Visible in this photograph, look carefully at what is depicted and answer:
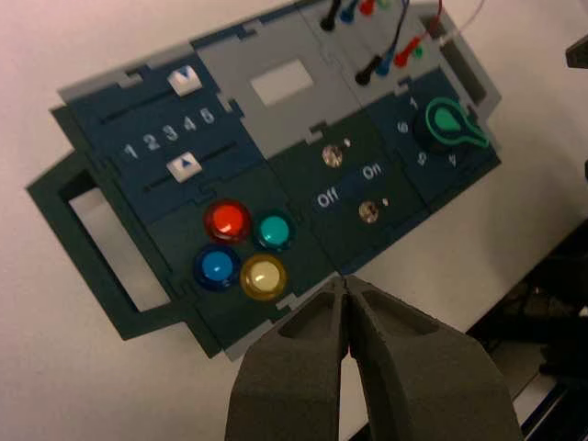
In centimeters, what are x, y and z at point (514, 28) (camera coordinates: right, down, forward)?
(29.5, -25.8, 51.3)

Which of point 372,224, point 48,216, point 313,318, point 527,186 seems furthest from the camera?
point 527,186

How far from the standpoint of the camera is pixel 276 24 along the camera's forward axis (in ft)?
1.094

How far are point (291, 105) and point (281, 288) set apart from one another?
0.146 metres

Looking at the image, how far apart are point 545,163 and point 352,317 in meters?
0.481

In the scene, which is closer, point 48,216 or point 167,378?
point 48,216

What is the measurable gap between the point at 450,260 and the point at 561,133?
25.1 cm

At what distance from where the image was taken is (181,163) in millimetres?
276

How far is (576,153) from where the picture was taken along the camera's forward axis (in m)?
0.503

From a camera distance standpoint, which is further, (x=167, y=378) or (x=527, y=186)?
(x=527, y=186)

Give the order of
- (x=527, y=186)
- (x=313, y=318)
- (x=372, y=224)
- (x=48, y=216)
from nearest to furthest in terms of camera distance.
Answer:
(x=313, y=318), (x=48, y=216), (x=372, y=224), (x=527, y=186)

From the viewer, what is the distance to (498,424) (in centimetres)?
6.7

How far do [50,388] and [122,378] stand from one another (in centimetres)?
5.1

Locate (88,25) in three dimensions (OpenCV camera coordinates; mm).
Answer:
(-190, -182, 381)

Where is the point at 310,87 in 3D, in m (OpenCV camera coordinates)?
(0.015, -0.110, 0.330)

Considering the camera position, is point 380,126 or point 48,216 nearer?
point 48,216

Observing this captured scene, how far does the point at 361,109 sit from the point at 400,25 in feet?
0.332

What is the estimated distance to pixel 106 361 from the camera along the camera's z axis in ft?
1.085

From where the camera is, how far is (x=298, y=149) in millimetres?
316

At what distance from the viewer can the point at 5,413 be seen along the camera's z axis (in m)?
0.308

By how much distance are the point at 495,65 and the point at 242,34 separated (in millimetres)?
342

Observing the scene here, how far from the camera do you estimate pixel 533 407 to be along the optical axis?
46.6 cm

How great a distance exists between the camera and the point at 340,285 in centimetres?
12.8
